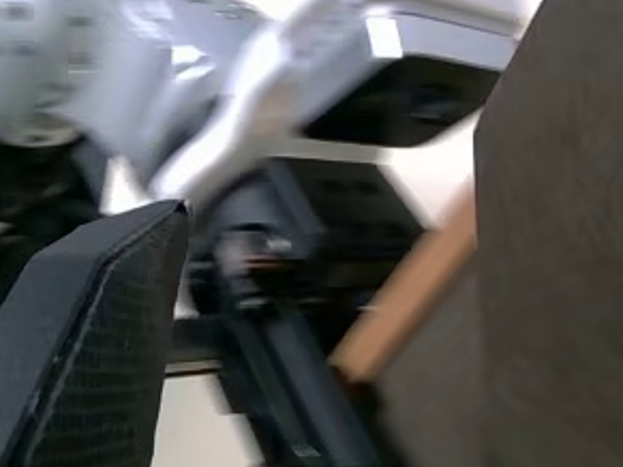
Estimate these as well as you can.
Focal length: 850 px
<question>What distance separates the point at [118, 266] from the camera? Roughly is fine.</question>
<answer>3 in</answer>
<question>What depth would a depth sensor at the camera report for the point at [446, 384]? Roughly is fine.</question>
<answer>6 in</answer>
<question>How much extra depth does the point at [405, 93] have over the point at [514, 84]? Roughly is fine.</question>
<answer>3 in</answer>
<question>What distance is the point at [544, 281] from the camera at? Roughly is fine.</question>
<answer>5 in</answer>
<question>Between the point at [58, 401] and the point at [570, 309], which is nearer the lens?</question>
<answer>the point at [58, 401]</answer>
